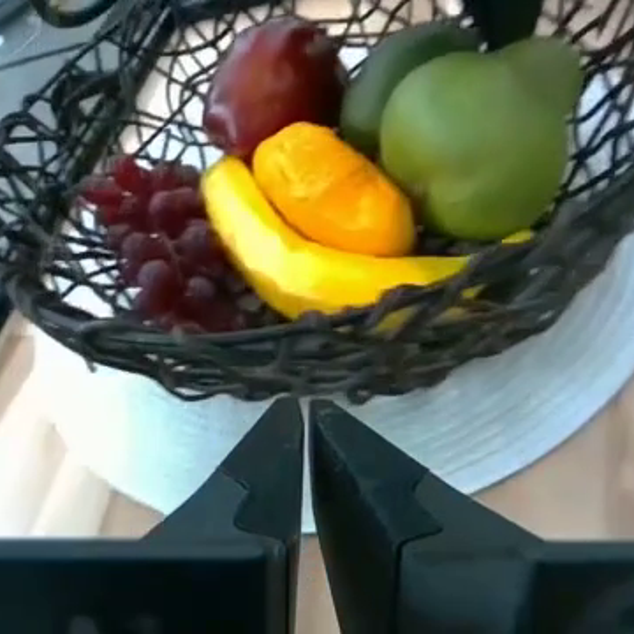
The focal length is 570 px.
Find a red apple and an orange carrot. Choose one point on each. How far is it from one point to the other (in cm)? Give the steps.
Red apple: pixel (273, 81), depth ≈ 31.1 cm
Orange carrot: pixel (333, 185), depth ≈ 25.4 cm
Gap across the image ≈ 7.5 cm
Depth gap = 31.1 − 25.4 = 5.7 cm
Total distance = √(gap across the image² + depth gap²) = √(7.5² + 5.7²) = 9.4 cm
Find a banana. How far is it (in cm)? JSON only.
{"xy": [302, 265], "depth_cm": 24.4}
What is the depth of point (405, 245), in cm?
24.4
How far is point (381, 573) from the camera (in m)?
0.064
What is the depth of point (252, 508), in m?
0.064
